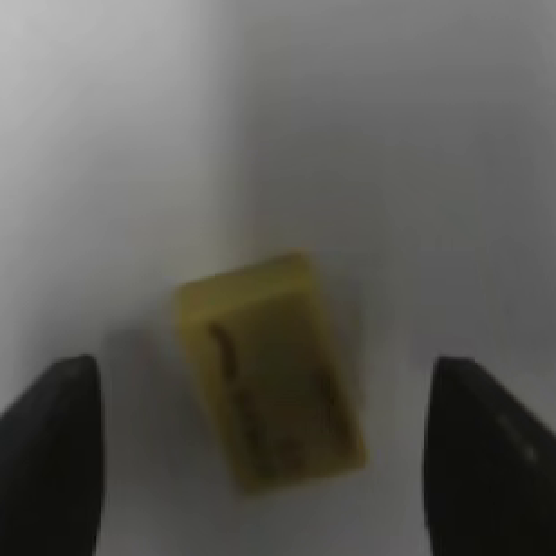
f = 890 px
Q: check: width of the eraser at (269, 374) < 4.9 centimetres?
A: yep
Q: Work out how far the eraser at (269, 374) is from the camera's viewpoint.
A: about 12.8 centimetres
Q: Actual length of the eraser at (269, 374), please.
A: about 3.3 centimetres
